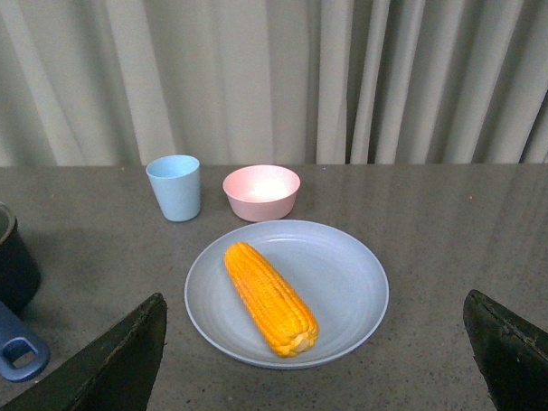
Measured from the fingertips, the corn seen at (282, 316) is 24.7 centimeters away.
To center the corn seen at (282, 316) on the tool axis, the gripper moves 1.0 centimeters left and 17.7 centimeters down.
